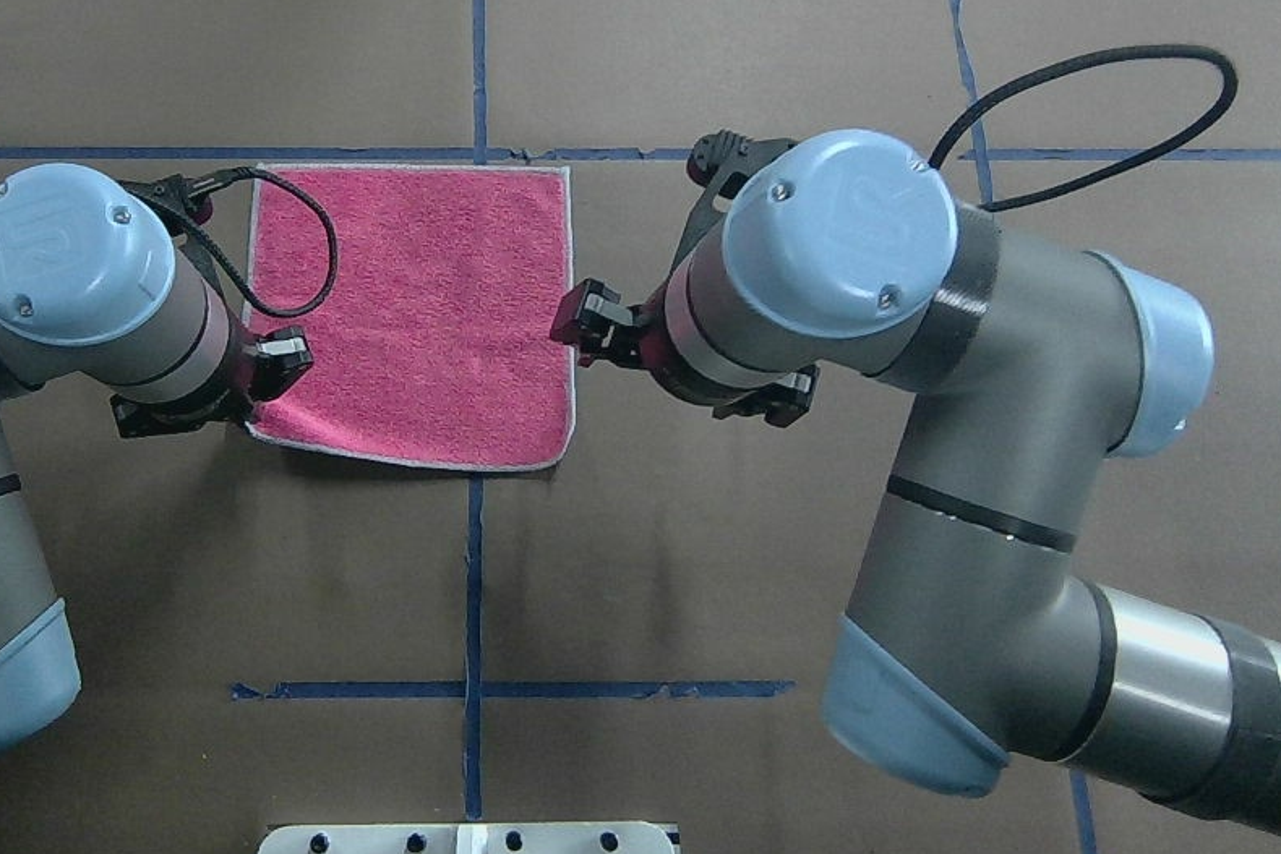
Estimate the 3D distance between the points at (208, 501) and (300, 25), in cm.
39.5
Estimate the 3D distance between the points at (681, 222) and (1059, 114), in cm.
32.6
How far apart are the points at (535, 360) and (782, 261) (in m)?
0.43
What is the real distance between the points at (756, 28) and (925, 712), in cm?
63.5
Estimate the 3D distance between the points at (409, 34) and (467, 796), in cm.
57.7
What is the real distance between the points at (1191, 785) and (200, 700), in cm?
57.1
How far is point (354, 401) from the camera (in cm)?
82.0
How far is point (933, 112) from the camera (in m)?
0.91
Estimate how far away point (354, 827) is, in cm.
71.3
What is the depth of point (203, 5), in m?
0.94
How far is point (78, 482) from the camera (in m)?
0.80
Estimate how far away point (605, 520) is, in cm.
79.5
